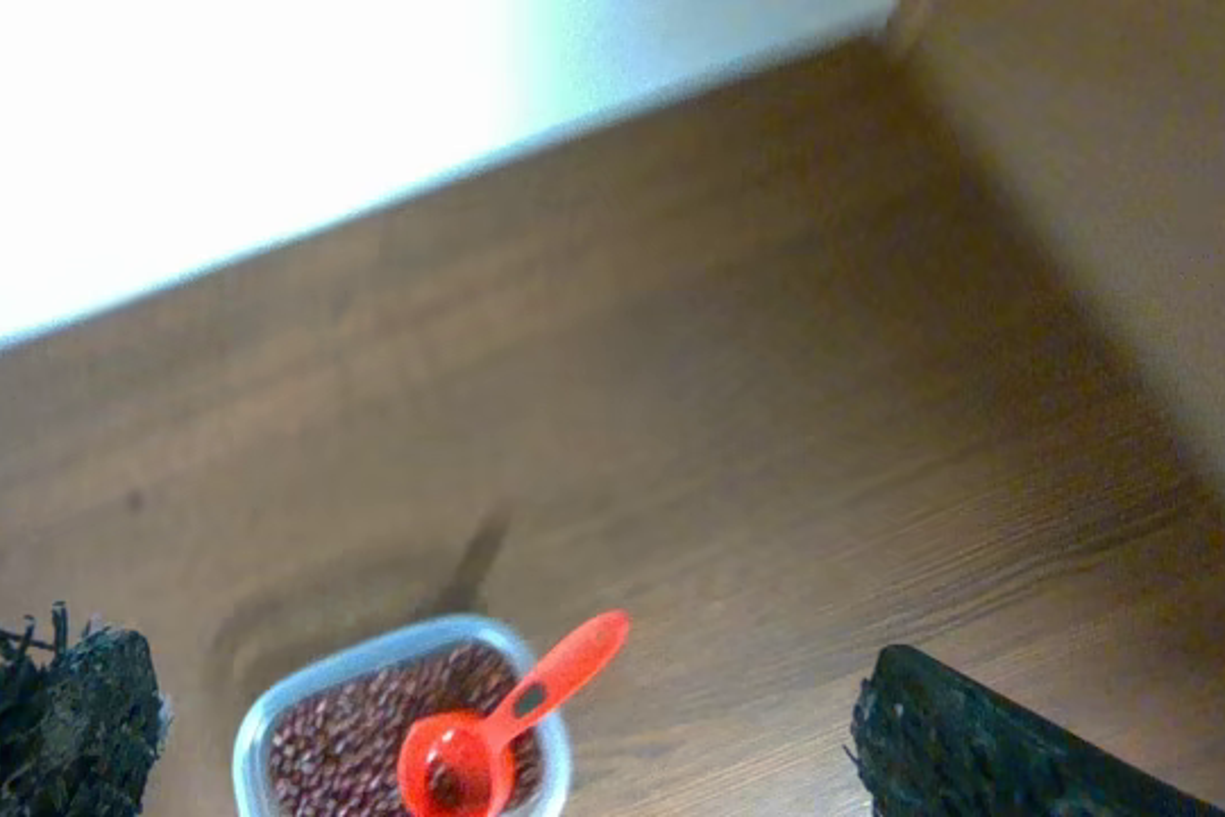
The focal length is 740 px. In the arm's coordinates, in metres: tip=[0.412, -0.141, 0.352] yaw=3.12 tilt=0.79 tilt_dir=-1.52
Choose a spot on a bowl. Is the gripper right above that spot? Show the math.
Bowl: at (425, 636)
Spot straight below the gripper: (561, 678)
Error right in the image ~ -0.070 m
Error up in the image ~ 0.020 m
Image right, in the arm's axes = (cos(yaw), sin(yaw)) = (cos(3.12), sin(3.12)) = (-1.000, 0.022)
Image up, in the arm's axes = (-sin(yaw), cos(yaw)) = (-0.022, -1.000)
Move = error right * image right + error up * image up = -0.070 * (-1.000, 0.022) + 0.020 * (-0.022, -1.000) = (0.070, -0.022) m
Target = tip + move = (0.412, -0.141) + (0.070, -0.022) = (0.482, -0.163) m
Length of the move = sqrt(0.070**2 + (-0.022)**2) = 0.073 m
Lined up (within 0.02 m)? 0.073 >= 0.02, so no
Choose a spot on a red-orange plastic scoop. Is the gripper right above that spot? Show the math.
Red-orange plastic scoop: at (457, 759)
Spot straight below the gripper: (561, 678)
Error right in the image ~ -0.055 m
Error up in the image ~ -0.039 m
Image right, in the arm's axes = (cos(yaw), sin(yaw)) = (cos(3.12), sin(3.12)) = (-1.000, 0.022)
Image up, in the arm's axes = (-sin(yaw), cos(yaw)) = (-0.022, -1.000)
Move = error right * image right + error up * image up = -0.055 * (-1.000, 0.022) + (-0.039) * (-0.022, -1.000) = (0.056, 0.038) m
Target = tip + move = (0.412, -0.141) + (0.056, 0.038) = (0.468, -0.103) m
Length of the move = sqrt(0.056**2 + 0.038**2) = 0.068 m
Lined up (within 0.02 m)? 0.068 >= 0.02, so no
